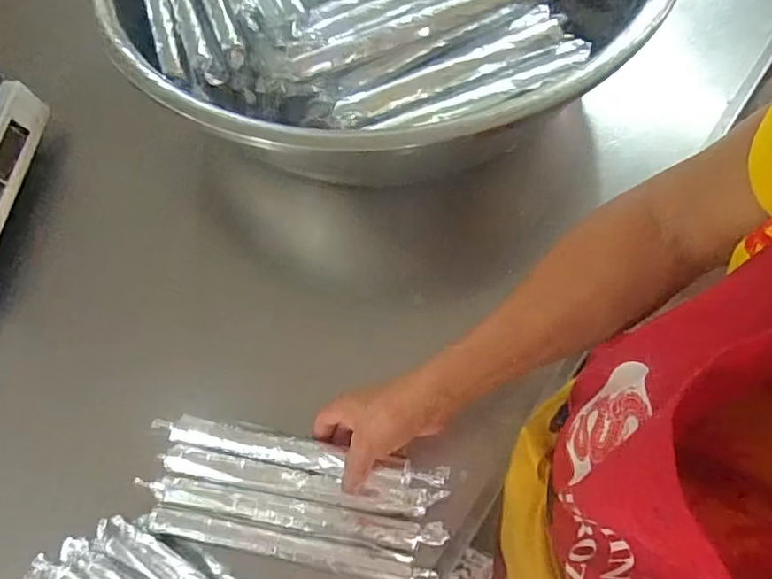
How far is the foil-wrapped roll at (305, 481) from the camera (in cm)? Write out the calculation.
Edges: (160, 459), (433, 505)
Physical span ≈ 26.9 cm
Span in pixels = √((433 - 160)² + (505 - 459)²) = 277 px
Focal length ≈ 570 px
Depth = focal length × physical span / span in pixels = 570 × 26.9 / 277 = 55.4 cm
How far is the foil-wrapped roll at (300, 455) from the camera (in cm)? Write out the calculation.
Edges: (151, 422), (447, 483)
Physical span ≈ 29.7 cm
Span in pixels = √((447 - 151)² + (483 - 422)²) = 302 px
Depth = focal length × physical span / span in pixels = 570 × 29.7 / 302 = 56.1 cm
